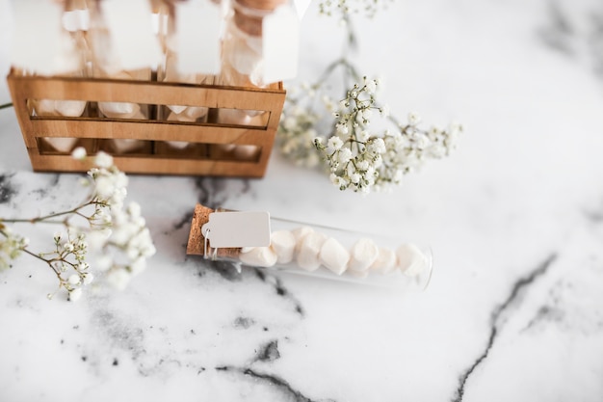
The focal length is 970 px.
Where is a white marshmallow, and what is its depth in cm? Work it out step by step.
Location: (310, 251)
Edge pixels: (305, 269), (316, 231)
Span in the image = √((316 - 305)² + (269 - 231)²) = 40 px
Real span ≈ 2.3 cm
Depth = focal length · real span / span in the image = 970 · 2.3 / 40 = 55.8 cm
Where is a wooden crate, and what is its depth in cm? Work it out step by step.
Location: (151, 128)
Edge pixels: (16, 115), (275, 134)
Span in the image = √((275 - 16)² + (134 - 115)²) = 260 px
Real span ≈ 14.6 cm
Depth = focal length · real span / span in the image = 970 · 14.6 / 260 = 54.5 cm
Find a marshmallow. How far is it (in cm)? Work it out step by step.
Location: (60, 108)
Edge pixels: (34, 107), (85, 108)
Span in the image = √((85 - 34)² + (108 - 107)²) = 51 px
Real span ≈ 2.8 cm
Depth = focal length · real span / span in the image = 970 · 2.8 / 51 = 53.3 cm
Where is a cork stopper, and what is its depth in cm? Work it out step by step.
Location: (200, 239)
Edge pixels: (193, 213), (221, 257)
Span in the image = √((221 - 193)² + (257 - 213)²) = 52 px
Real span ≈ 3.0 cm
Depth = focal length · real span / span in the image = 970 · 3.0 / 52 = 56.0 cm
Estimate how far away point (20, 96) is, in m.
0.511
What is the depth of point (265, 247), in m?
0.556
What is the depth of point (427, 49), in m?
0.679
